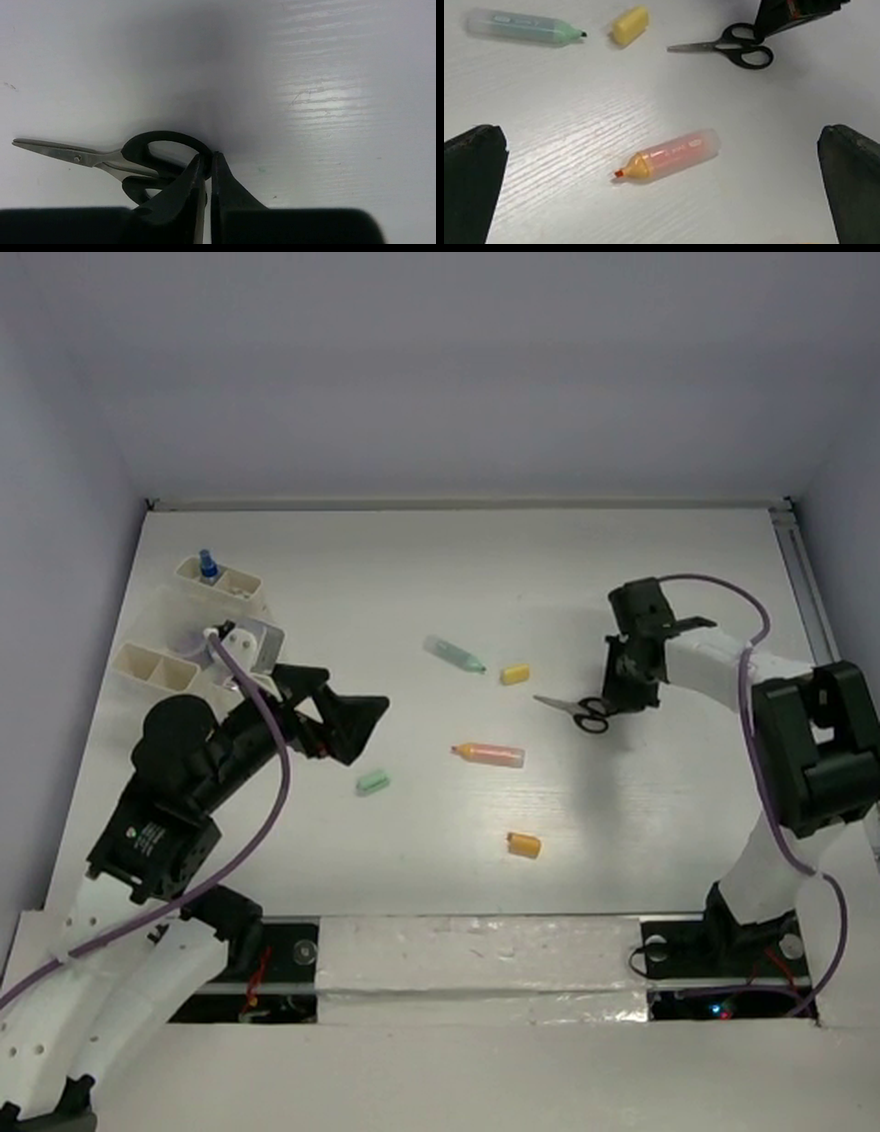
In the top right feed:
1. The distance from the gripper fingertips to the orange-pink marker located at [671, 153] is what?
about 0.307 m
